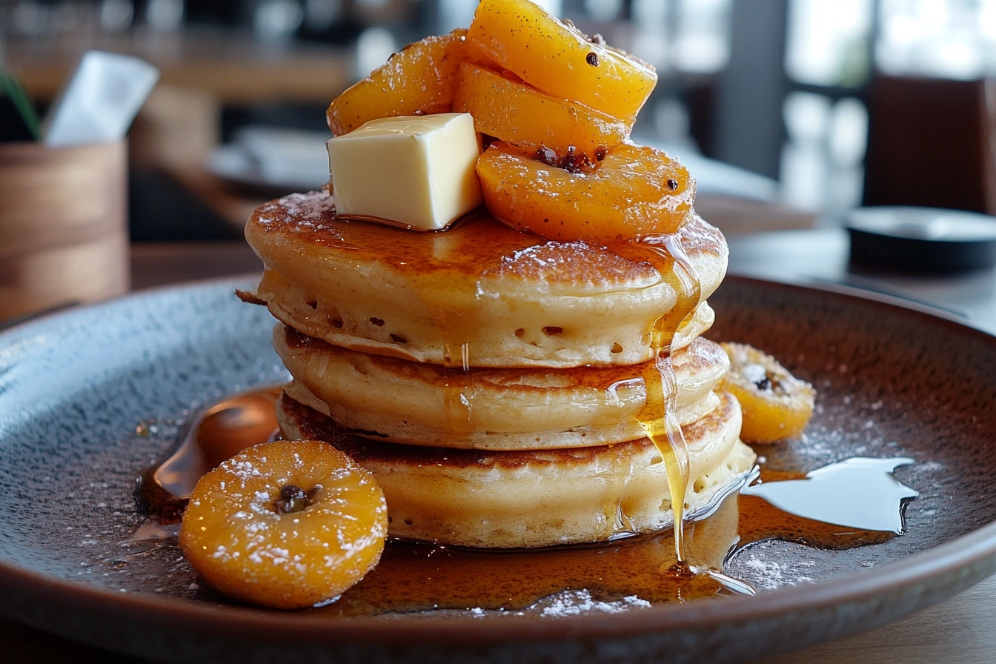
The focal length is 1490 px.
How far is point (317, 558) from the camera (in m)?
0.30
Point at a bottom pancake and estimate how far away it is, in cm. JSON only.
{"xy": [536, 484], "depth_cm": 34.6}
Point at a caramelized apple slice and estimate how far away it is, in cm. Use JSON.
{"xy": [587, 194], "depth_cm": 34.1}
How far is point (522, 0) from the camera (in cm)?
35.6
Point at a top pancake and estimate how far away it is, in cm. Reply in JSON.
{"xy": [473, 287], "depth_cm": 32.7}
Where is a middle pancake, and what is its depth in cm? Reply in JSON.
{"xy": [488, 396], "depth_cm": 33.9}
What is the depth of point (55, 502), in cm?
36.1
